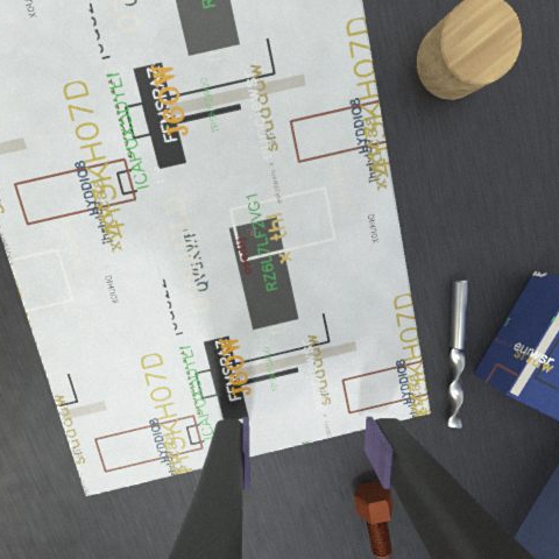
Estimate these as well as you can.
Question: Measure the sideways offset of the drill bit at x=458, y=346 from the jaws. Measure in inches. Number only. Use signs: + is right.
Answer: +3.2

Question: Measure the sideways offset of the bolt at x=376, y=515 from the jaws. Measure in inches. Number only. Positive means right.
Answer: +1.8

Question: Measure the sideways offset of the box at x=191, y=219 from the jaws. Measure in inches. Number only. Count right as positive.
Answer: -1.1

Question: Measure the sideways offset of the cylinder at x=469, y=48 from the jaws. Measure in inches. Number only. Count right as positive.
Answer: +2.7

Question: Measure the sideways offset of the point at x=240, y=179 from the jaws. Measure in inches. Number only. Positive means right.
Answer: -0.7

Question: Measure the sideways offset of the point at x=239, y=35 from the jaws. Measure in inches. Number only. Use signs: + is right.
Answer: -0.7

